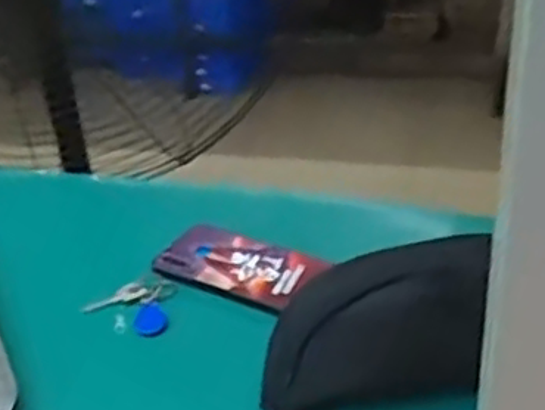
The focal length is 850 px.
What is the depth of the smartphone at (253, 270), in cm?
74.1
